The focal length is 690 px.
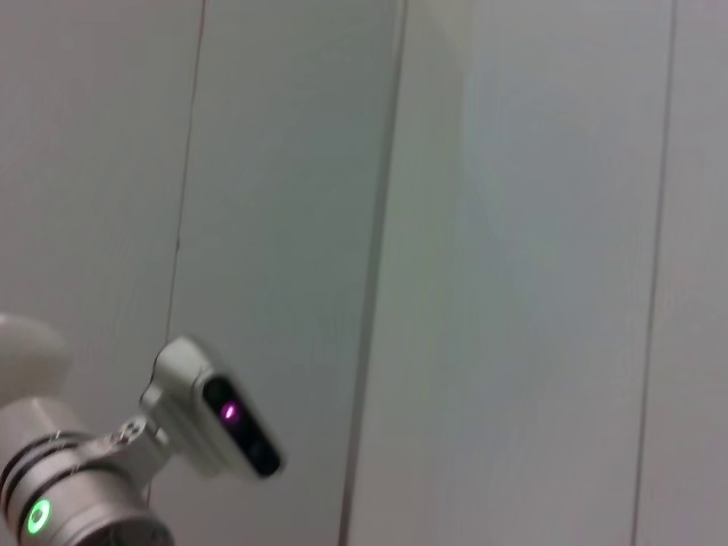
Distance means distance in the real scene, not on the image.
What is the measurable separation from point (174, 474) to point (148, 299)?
330mm

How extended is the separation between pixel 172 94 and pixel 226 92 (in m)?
0.101

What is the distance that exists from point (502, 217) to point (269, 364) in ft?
2.316

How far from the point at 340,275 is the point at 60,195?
53.3 cm

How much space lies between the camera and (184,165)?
129.9cm

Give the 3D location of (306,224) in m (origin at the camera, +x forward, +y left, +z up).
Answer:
(1.306, 0.124, 0.096)

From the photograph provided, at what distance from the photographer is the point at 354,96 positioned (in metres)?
1.317

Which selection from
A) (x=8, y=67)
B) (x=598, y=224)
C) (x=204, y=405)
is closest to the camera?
(x=204, y=405)

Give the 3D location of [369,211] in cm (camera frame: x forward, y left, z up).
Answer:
(131.3, 0.5, 12.3)

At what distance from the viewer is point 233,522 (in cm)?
130.3

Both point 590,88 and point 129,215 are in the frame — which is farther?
point 129,215

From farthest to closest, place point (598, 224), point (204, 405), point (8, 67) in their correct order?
point (8, 67)
point (598, 224)
point (204, 405)

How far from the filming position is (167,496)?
129.1cm

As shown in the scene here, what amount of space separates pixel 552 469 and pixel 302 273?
79.0 cm

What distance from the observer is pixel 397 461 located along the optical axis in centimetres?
100.2

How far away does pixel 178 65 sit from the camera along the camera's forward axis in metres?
1.303

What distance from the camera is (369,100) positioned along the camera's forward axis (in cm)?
131.8

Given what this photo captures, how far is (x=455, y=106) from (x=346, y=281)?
0.491 m

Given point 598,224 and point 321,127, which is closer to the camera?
point 598,224

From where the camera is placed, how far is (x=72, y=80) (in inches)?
50.52

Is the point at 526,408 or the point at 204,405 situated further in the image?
the point at 526,408

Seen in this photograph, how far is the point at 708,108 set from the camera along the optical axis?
0.445 m

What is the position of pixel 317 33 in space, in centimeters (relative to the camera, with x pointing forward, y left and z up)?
(132.0, 10.3, 46.1)
